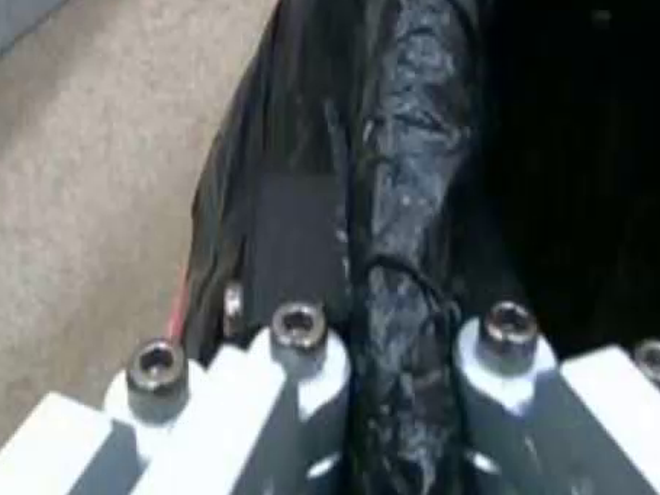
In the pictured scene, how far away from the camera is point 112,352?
0.462 m

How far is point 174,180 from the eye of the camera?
1.695 feet

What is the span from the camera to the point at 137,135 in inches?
20.90

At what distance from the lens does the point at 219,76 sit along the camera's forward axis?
558mm

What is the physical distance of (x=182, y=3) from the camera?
0.587 metres

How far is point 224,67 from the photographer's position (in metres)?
0.563

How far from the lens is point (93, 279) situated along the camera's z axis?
0.480 meters

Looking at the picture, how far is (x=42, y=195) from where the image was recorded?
504mm
